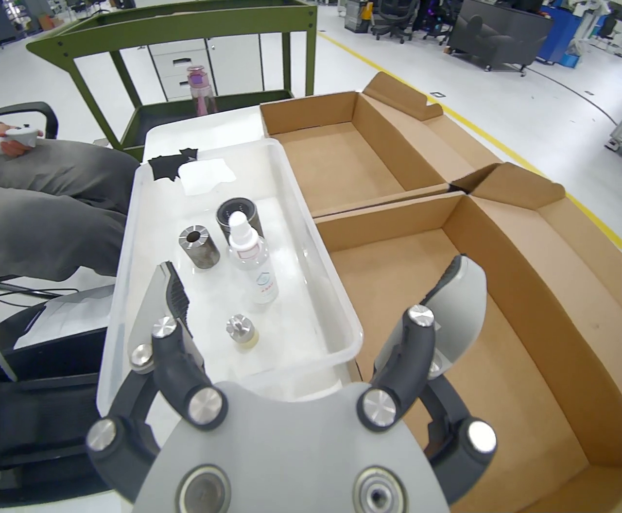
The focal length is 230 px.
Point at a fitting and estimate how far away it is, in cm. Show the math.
Pixel: (241, 331)
Endpoints: (233, 340), (251, 322)
Span in the image = √((251 - 233)² + (340 - 322)²) = 25 px
True span ≈ 2.6 cm
Distance = focal length · true span / span in the image = 230 · 2.6 / 25 = 23.9 cm
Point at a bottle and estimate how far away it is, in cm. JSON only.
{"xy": [255, 265], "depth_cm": 22.4}
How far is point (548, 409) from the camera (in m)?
0.22
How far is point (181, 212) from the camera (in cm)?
37.8
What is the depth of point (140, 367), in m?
0.08
